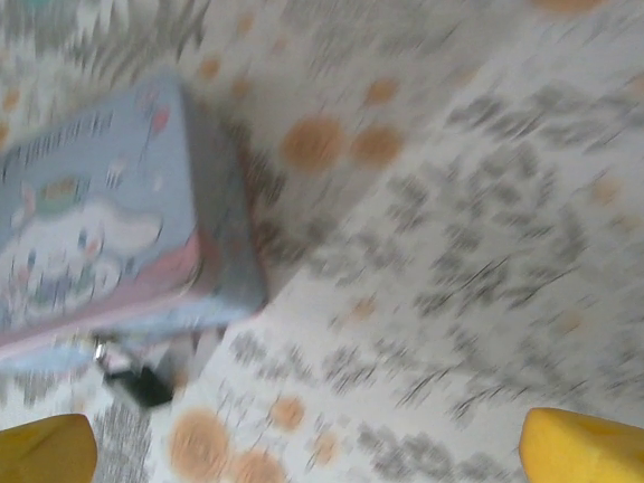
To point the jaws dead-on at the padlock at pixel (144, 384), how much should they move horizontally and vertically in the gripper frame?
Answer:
Left by 9.1 centimeters and down by 9.4 centimeters.
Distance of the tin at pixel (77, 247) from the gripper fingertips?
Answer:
17.8 centimeters.
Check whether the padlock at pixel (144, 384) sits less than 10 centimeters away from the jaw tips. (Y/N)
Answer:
N.
